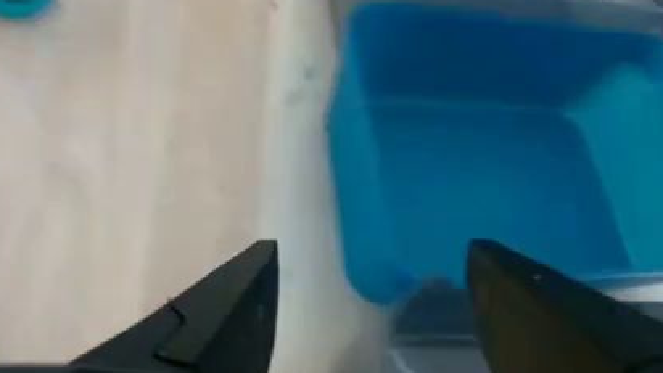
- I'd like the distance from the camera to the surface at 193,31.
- about 27.4 centimetres
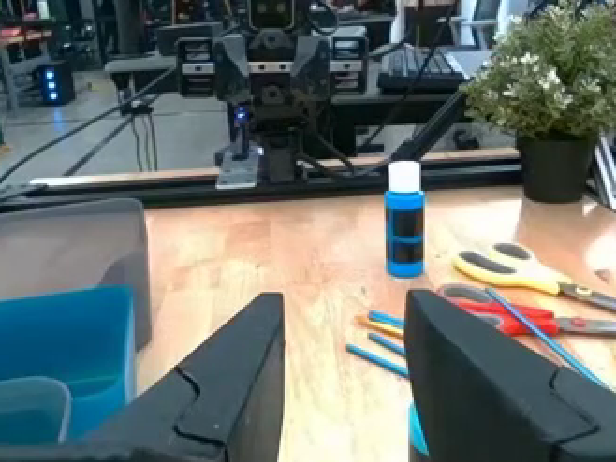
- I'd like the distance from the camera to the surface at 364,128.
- about 108.1 centimetres
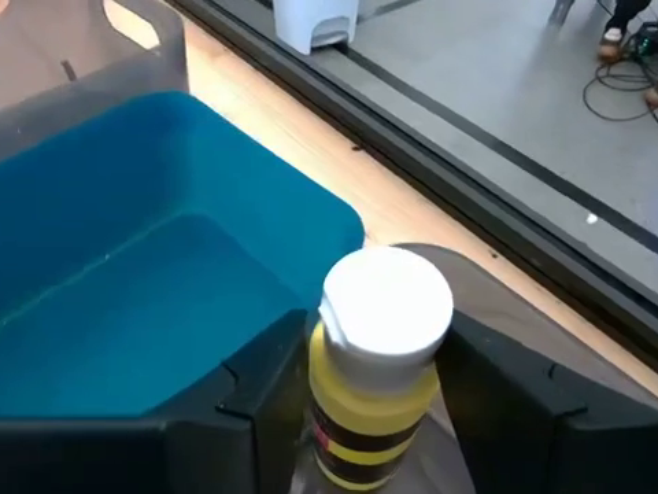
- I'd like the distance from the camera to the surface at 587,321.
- about 20.6 centimetres
